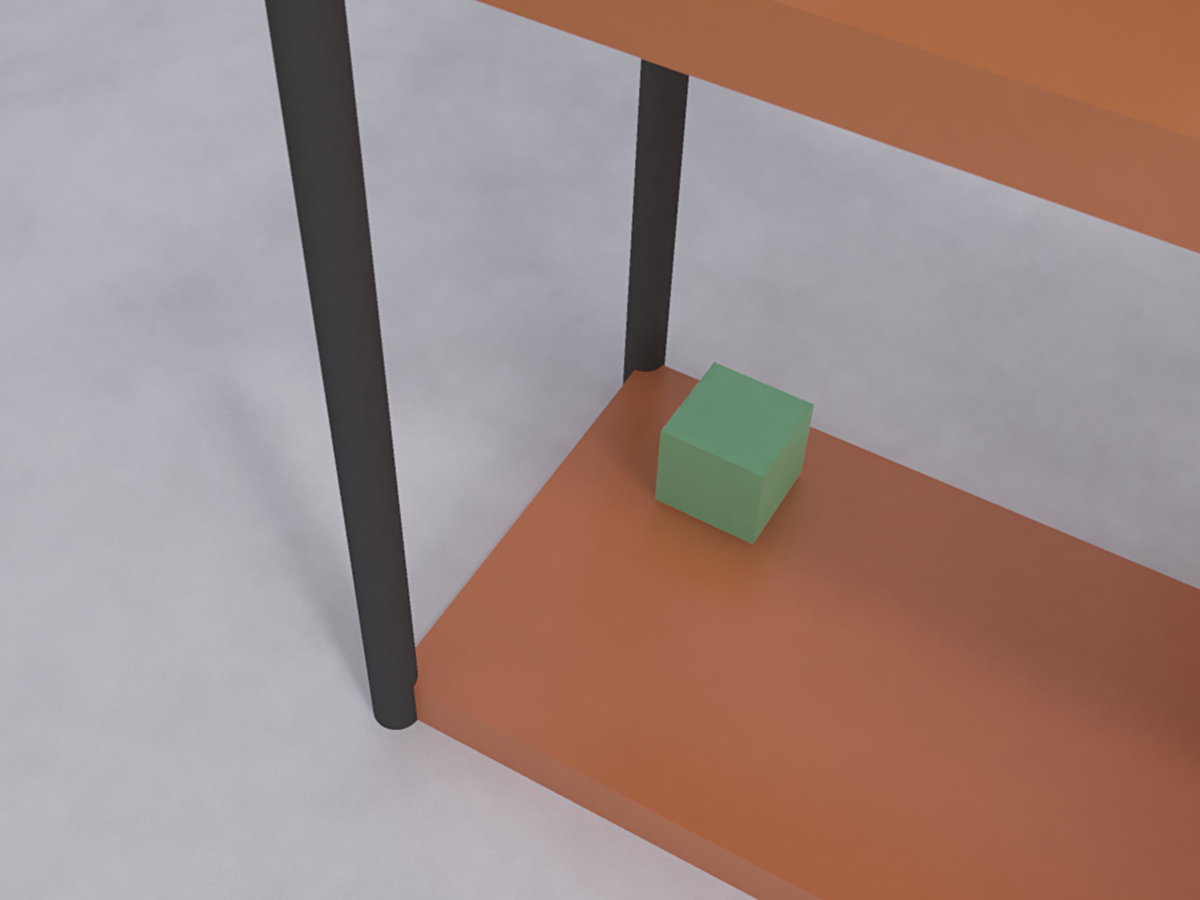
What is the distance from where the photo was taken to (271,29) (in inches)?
11.12

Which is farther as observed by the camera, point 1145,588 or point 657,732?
point 1145,588

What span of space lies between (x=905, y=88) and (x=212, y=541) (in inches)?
13.13

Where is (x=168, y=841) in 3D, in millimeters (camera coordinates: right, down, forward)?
(-121, 110, 432)

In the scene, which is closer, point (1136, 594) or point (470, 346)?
point (1136, 594)

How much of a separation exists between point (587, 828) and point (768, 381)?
0.624 feet

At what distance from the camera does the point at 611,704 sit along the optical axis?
1.459 feet

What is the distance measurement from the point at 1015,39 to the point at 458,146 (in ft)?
1.446

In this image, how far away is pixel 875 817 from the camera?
1.388 ft

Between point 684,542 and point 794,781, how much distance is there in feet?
0.291

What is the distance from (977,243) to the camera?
0.613m

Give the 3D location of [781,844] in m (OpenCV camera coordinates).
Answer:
(0.049, 0.107, 0.417)

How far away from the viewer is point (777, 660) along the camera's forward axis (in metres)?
0.456

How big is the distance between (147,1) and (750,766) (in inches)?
18.78

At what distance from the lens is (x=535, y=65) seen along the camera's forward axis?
0.685 m

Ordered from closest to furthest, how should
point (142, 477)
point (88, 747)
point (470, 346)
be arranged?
point (88, 747) → point (142, 477) → point (470, 346)

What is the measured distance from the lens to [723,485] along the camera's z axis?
47.2 cm

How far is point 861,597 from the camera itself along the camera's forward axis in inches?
18.61

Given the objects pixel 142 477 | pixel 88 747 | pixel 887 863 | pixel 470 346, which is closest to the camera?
pixel 887 863

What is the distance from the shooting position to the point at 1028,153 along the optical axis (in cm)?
22.6

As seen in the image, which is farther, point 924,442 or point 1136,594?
point 924,442

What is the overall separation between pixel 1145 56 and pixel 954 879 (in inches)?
10.03

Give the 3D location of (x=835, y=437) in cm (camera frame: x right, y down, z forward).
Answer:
(7.9, -0.4, 51.7)
